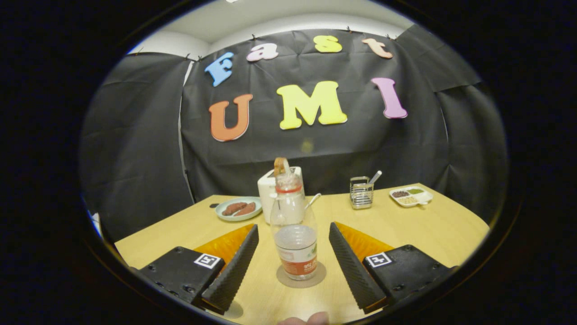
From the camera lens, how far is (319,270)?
0.726ft

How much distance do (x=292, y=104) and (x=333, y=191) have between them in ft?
1.837

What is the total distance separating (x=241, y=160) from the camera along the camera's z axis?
80.3cm

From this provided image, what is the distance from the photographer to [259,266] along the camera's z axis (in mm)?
251

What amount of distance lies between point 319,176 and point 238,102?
0.696 metres

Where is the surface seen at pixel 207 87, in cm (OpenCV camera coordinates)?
(-66.6, -72.0, 84.4)

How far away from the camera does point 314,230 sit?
16.5 centimetres

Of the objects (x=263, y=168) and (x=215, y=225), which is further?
(x=263, y=168)

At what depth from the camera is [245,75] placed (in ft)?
2.478

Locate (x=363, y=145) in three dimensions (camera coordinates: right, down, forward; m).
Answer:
(0.342, -0.128, 0.651)

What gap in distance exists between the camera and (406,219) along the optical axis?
30.5 centimetres

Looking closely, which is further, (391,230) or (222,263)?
(391,230)

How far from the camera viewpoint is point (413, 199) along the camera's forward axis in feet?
1.239

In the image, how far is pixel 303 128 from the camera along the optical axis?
71.5 cm

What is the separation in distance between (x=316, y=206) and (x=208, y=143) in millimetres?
816

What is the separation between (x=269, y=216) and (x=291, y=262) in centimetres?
27.2

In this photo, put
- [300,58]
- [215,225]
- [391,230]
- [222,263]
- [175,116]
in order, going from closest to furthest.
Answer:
[222,263]
[391,230]
[215,225]
[300,58]
[175,116]
